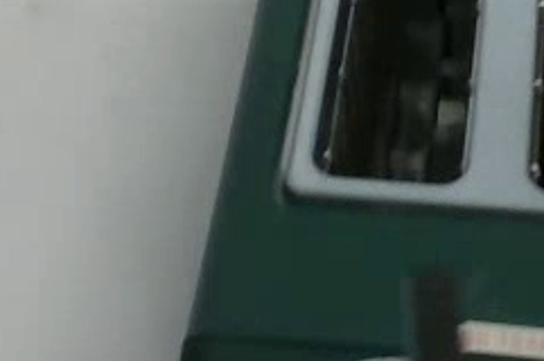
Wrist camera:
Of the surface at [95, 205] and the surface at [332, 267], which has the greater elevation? the surface at [332, 267]
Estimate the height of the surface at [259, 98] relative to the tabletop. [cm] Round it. 16 centimeters
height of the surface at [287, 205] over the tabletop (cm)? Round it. 16 centimeters
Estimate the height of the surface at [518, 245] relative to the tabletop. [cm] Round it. 16 centimeters
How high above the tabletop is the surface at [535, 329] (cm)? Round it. 16 centimeters
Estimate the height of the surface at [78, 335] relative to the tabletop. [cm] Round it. 0 centimeters
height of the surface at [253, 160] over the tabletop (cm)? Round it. 16 centimeters
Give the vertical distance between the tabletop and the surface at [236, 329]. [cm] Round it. 16 centimeters
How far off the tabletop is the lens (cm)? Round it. 42 centimeters
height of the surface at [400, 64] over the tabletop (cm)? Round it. 8 centimeters
